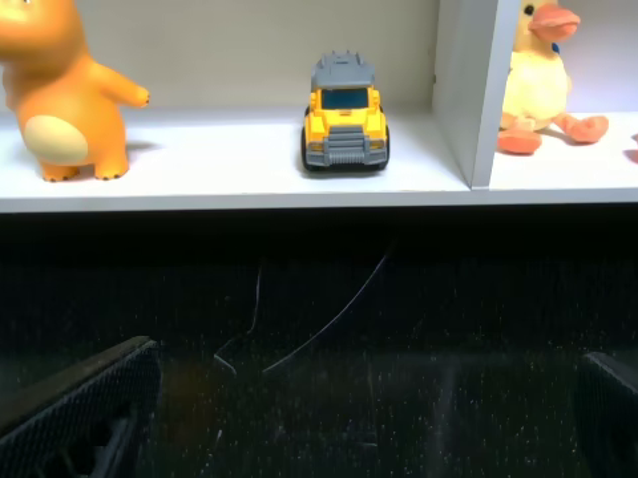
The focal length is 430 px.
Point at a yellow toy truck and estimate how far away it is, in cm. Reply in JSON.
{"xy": [346, 130], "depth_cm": 28.7}
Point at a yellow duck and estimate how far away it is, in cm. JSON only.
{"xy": [537, 90], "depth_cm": 33.8}
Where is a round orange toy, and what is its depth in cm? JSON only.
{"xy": [24, 33], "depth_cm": 24.8}
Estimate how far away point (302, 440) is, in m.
0.24
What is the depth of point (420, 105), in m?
0.44
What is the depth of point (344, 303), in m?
0.34
